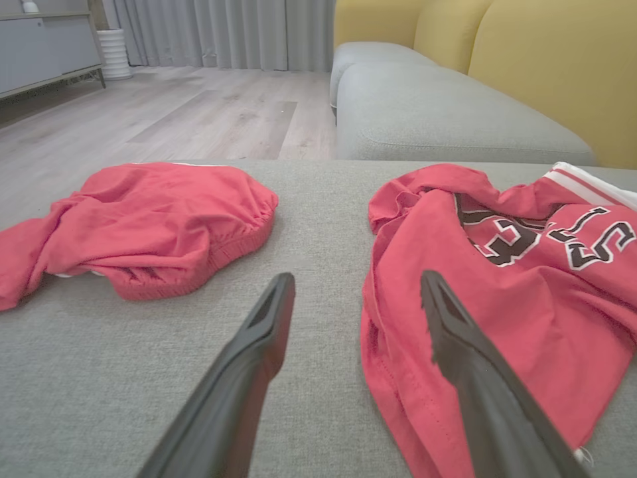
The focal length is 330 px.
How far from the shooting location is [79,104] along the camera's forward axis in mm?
2261

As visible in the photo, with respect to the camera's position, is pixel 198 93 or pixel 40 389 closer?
pixel 40 389

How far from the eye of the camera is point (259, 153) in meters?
1.543

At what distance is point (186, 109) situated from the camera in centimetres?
218.5

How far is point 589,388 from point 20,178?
1.786m

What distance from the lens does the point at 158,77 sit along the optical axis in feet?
10.125

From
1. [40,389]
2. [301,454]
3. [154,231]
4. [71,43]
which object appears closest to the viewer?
[301,454]

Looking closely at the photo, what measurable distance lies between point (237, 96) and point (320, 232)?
2491mm

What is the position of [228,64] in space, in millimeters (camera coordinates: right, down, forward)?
(-938, -1845, 3594)

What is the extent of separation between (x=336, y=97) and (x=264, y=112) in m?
0.543

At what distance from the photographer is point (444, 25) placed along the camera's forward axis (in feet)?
5.928

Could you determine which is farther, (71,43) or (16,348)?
(71,43)

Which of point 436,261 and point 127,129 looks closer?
point 436,261

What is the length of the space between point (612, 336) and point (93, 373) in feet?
1.091

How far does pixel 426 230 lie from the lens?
236 mm

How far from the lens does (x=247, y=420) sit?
0.067 metres

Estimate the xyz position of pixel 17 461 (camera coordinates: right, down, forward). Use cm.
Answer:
(-15.4, 11.3, 16.7)

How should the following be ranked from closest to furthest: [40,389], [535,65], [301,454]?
1. [301,454]
2. [40,389]
3. [535,65]

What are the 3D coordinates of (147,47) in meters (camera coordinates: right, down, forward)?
(-1.738, -1.959, 3.533)

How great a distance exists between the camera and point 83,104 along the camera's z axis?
2.264 meters

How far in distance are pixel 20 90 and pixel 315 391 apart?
8.492ft

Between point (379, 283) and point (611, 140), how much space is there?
0.813 metres

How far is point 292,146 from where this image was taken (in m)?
1.622
